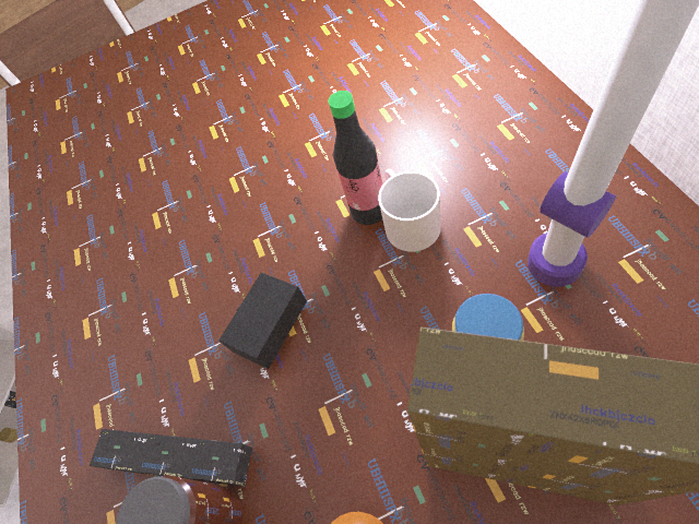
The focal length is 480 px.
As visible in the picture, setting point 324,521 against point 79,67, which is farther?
point 79,67

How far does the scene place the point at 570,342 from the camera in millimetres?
617

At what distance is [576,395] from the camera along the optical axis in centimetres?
30.5

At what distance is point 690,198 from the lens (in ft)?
2.240

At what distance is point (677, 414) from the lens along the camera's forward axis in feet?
0.948

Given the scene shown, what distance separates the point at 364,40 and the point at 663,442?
91.7cm

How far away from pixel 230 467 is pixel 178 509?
0.121 meters

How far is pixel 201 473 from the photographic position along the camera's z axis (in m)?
0.586

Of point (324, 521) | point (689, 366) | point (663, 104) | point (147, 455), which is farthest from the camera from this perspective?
point (663, 104)

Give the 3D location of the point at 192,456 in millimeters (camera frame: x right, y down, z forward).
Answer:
(-195, 243, 598)

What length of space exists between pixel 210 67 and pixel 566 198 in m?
0.827

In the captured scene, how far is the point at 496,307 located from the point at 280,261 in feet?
1.204

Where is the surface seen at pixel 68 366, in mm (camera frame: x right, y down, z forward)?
(-434, 161, 739)

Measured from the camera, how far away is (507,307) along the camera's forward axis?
20.22 inches

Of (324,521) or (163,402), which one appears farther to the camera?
(163,402)

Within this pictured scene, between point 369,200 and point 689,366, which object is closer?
point 689,366

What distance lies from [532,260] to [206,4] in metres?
1.007

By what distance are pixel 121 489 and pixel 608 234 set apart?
751 mm

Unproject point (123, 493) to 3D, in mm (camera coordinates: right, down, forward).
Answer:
(-295, 304, 628)

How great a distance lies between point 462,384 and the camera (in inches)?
12.63

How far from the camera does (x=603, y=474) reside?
1.218ft

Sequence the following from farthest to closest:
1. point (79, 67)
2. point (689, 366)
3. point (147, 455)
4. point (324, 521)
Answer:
point (79, 67)
point (147, 455)
point (324, 521)
point (689, 366)

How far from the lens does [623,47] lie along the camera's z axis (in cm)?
39.8
